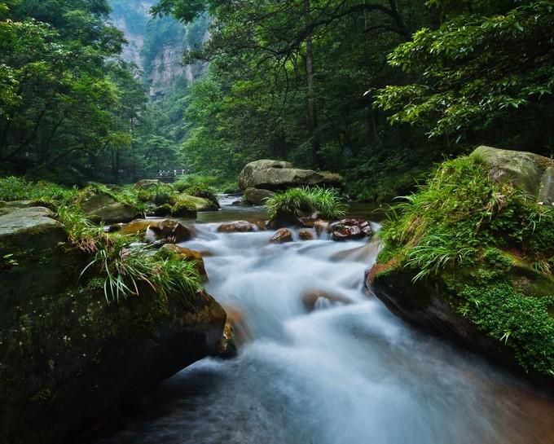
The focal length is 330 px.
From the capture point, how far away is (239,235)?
7.34 meters

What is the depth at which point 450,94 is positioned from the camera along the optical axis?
219 inches

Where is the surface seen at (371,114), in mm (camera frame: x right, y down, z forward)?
(4208, -4768, 14414)

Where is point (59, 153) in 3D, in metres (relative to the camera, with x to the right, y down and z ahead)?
(-14.31, -4.51, 21.42)

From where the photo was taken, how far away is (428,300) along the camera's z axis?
3.42m

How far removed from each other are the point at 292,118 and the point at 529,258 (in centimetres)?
1431

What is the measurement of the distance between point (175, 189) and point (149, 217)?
7.41 meters

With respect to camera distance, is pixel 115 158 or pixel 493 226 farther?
pixel 115 158

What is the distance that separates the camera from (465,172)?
13.6 feet

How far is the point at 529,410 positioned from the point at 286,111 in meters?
15.1

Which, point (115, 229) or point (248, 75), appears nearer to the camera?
point (115, 229)

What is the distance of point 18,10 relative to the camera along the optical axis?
20.0m

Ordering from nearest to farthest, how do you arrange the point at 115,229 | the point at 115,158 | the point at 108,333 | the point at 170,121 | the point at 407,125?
the point at 108,333, the point at 115,229, the point at 407,125, the point at 115,158, the point at 170,121

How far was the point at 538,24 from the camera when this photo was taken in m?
4.24

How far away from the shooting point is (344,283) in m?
5.11

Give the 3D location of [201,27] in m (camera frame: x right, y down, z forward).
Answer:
(-15.87, -40.99, 68.44)

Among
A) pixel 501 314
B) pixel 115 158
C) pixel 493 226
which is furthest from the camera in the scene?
pixel 115 158

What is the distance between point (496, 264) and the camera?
3.12m

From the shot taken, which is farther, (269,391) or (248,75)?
(248,75)

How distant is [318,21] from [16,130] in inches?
726

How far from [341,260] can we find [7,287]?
4.71m

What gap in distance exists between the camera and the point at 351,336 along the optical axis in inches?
156

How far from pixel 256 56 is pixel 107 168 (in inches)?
1021
